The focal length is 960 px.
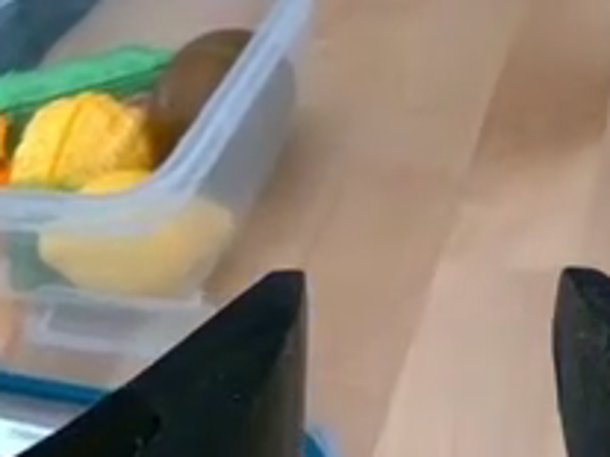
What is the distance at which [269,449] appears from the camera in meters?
0.083

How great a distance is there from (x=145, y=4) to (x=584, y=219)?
21.6 cm

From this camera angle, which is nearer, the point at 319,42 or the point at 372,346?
the point at 372,346

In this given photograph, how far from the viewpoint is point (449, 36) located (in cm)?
43.0

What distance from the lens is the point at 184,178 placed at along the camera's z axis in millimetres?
277

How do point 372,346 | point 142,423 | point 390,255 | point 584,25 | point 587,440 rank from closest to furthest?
point 142,423 < point 587,440 < point 372,346 < point 390,255 < point 584,25

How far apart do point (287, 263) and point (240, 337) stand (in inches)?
9.89

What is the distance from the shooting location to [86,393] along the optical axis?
0.303 m

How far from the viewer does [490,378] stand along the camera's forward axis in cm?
28.3

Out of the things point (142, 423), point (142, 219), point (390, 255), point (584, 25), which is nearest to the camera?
point (142, 423)

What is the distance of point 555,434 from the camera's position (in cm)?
26.4

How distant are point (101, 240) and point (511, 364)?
13.0 centimetres

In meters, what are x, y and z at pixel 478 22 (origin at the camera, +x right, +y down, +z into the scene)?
(0.081, -0.096, 0.434)

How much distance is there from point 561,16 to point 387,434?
0.766 feet

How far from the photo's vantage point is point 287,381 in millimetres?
89

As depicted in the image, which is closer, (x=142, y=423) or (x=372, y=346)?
(x=142, y=423)

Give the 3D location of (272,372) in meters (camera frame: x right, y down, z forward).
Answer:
(-0.003, 0.012, 0.083)

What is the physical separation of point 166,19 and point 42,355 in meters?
0.167

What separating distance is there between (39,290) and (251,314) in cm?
24.9

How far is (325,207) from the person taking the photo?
1.171 feet

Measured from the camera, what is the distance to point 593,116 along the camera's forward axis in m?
0.365

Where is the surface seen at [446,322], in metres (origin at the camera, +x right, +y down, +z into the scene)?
(0.045, 0.029, 0.302)
